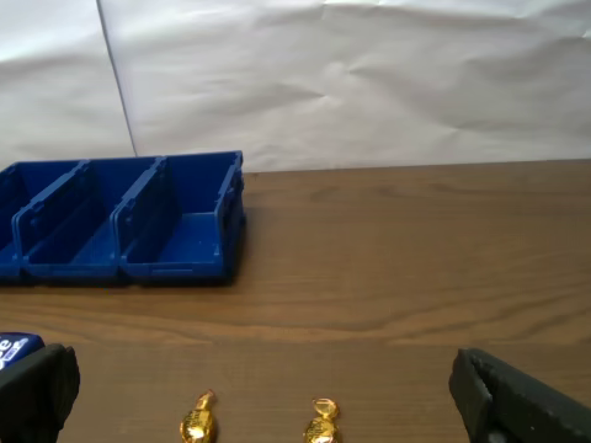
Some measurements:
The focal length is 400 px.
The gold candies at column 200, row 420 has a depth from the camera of 252 mm.
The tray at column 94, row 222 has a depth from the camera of 477 mm.
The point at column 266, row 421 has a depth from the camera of 263 mm.
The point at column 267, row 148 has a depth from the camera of 592 mm.
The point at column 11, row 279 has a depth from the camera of 383 mm.
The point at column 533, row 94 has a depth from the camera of 545 mm.
